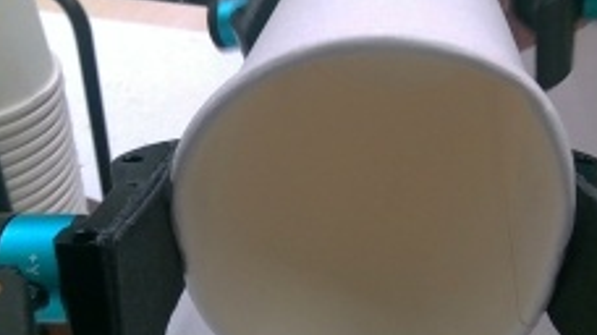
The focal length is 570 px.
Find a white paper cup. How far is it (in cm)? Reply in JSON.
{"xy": [375, 179], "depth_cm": 8.6}
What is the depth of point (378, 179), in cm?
8.6
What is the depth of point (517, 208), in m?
0.085
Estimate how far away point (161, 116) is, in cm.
39.5
